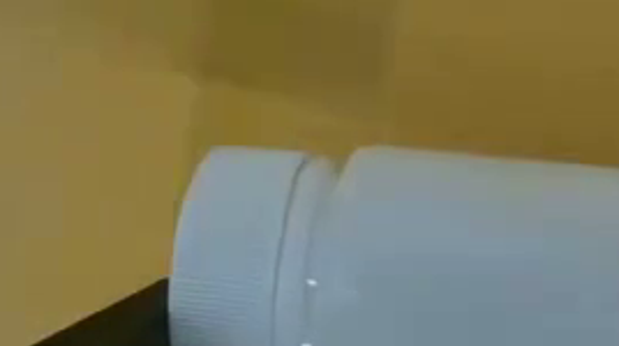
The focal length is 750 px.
<question>Is the distance from the camera to the surface at (301, 54) greater than the distance to the cap near (225, 294)? Yes or no?</question>
<answer>yes</answer>
<question>Along the viewing direction, how far away is the surface at (239, 211)? No need to be exact.</question>
<answer>4 inches</answer>
<question>How far off is the surface at (437, 81) from whoever took this picture? No need to be exact.</question>
<answer>6 inches</answer>
